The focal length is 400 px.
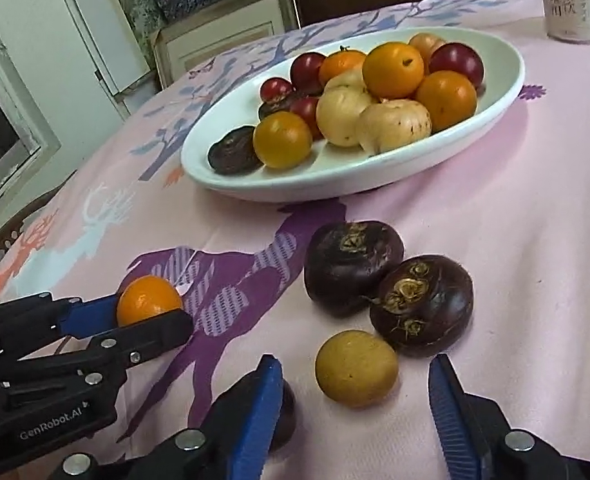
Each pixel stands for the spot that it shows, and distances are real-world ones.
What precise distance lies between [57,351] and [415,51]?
306mm

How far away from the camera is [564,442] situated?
9.1cm

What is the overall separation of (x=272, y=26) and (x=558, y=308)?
1272 millimetres

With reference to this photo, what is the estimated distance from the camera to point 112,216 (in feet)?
1.176

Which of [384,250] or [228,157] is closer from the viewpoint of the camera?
[384,250]

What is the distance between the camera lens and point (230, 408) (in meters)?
0.092

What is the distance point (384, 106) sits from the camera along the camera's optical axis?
0.202 metres

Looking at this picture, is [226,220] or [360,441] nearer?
[360,441]

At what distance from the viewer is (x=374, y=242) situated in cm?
16.6

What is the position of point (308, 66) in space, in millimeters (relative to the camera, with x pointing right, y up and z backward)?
(7, 152, -325)

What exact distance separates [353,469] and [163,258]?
19.1 cm

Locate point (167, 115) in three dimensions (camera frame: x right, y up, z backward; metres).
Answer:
(-0.185, 0.176, -0.526)

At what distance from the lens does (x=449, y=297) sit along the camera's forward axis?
0.131m

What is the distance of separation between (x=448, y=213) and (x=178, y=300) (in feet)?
0.474

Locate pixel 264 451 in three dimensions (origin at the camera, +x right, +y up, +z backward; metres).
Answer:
(-0.009, -0.053, -0.090)

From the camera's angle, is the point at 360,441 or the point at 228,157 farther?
the point at 228,157

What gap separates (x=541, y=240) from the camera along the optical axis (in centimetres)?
15.2

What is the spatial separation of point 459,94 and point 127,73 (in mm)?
1545

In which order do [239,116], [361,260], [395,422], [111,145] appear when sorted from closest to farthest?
[395,422] → [361,260] → [239,116] → [111,145]

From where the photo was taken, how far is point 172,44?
4.456ft

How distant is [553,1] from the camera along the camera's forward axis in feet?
0.895

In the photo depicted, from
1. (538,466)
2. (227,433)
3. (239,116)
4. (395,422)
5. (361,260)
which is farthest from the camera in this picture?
(239,116)

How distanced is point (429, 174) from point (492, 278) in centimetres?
8.1
